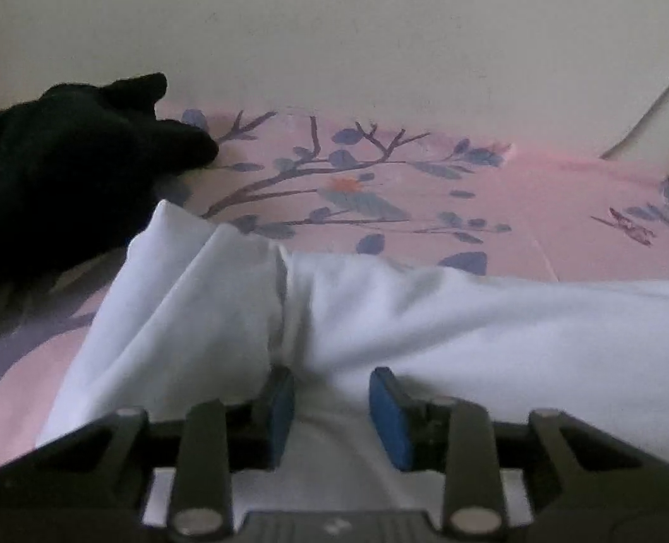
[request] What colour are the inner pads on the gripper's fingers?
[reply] Blue
[request] Could you tell me how far apart the pink floral bed sheet located at x=388, y=191 and the spot at pixel x=496, y=81 really are (centimetres)?
[reply] 20.7cm
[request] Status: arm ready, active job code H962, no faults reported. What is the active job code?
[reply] H962
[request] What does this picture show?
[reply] A robot gripper is over a white cloth lying on a pink sheet with a branch and leaf pattern, with a black fuzzy object at the left and a pale wall behind.
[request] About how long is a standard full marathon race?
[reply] A standard marathon is about 42.2 kilometres long.
[request] If I'm looking through this camera, how far away is the spot at pixel x=609, y=234 (centimetres)?
[reply] 35.7cm
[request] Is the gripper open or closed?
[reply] The gripper is open.
